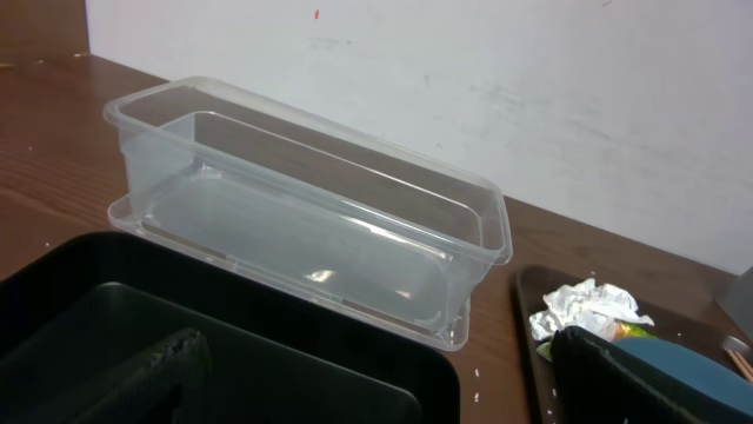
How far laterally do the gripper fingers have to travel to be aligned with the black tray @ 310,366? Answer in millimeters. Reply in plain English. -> Roughly 48 mm to the left.
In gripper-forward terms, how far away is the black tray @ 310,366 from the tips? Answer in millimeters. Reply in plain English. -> Around 123 mm forward.
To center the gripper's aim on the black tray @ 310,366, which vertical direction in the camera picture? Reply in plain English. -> It has to go down to point at the black tray @ 310,366.
